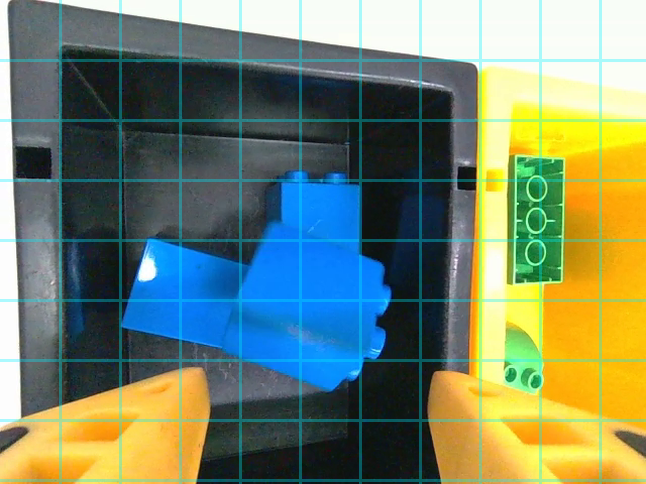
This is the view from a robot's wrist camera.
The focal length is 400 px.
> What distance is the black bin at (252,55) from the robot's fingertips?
approximately 8.3cm
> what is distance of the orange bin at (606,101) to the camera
approximately 13.4cm
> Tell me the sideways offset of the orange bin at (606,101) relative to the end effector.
right: 9.7cm
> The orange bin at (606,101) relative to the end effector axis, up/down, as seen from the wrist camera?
up: 5.7cm
